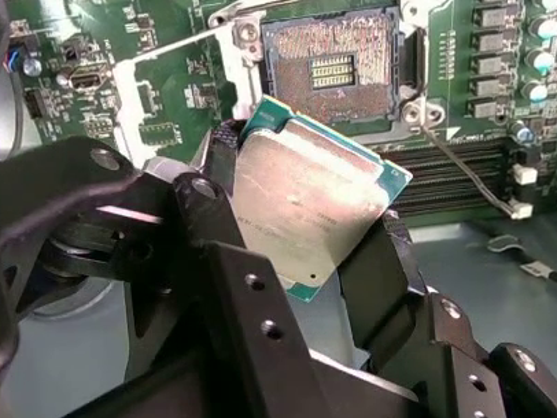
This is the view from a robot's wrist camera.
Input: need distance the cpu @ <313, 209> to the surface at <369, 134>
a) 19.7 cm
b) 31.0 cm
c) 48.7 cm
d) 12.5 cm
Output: d
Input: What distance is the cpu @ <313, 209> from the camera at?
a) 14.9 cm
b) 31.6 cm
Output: a
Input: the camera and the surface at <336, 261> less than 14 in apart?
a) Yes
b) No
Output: a
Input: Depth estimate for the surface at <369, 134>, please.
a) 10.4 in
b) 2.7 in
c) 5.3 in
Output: a
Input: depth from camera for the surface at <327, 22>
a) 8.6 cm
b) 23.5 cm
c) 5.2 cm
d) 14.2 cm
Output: b
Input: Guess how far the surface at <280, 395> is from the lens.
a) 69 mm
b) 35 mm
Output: a
